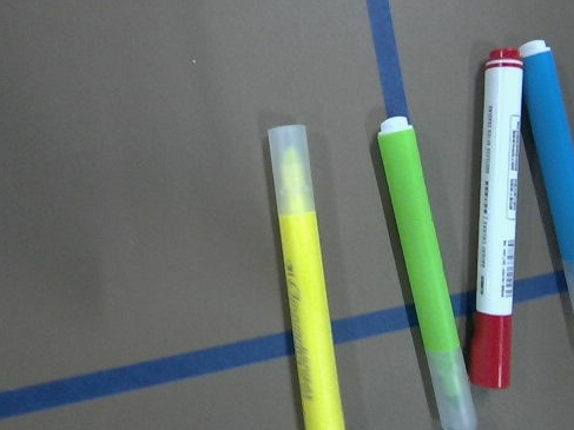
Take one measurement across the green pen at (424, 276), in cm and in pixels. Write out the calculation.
Real size ≈ 1.5 cm
Edge pixels: (409, 280), (444, 272)
Apparent size = √((444 - 409)² + (280 - 272)²) = 36 px
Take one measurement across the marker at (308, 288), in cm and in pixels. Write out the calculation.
Real size ≈ 1.5 cm
Edge pixels: (287, 291), (325, 286)
Apparent size = √((325 - 287)² + (291 - 286)²) = 38 px
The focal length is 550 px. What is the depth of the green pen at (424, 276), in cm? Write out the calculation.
Depth = focal length × real size / apparent size = 550 × 1.5 / 36 = 22.9 cm
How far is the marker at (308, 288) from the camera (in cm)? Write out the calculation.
Depth = focal length × real size / apparent size = 550 × 1.5 / 38 = 21.7 cm
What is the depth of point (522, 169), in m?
0.249
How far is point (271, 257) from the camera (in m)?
0.226
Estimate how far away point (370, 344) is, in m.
0.234
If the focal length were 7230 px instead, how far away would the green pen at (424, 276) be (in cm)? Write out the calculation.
Depth = focal length × real size / apparent size = 7230 × 1.5 / 36 = 301.2 cm
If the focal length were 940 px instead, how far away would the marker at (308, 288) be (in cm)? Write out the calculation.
Depth = focal length × real size / apparent size = 940 × 1.5 / 38 = 37.1 cm
